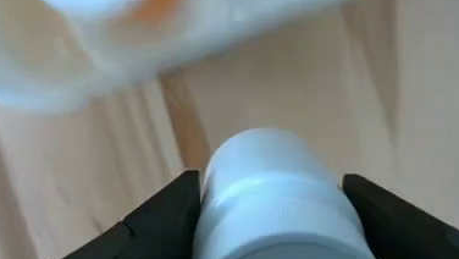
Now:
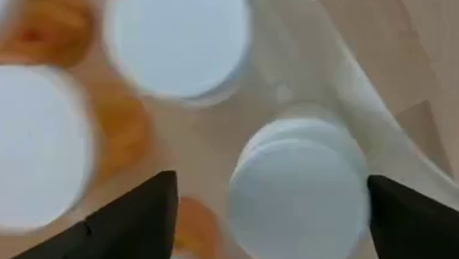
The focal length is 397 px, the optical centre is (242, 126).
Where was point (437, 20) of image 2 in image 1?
out of view
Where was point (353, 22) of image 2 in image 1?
out of view
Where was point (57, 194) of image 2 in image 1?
out of view
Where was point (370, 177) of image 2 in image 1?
on the gripper
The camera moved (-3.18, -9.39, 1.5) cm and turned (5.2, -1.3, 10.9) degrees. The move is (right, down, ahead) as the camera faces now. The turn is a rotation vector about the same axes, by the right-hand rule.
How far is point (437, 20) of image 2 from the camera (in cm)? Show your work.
Same point in image 1: out of view, so can't triangulate
Depth by eye ≈ 17.8 cm
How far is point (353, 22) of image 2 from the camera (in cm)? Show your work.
Same point in image 1: out of view, so can't triangulate
Depth by eye ≈ 17.9 cm
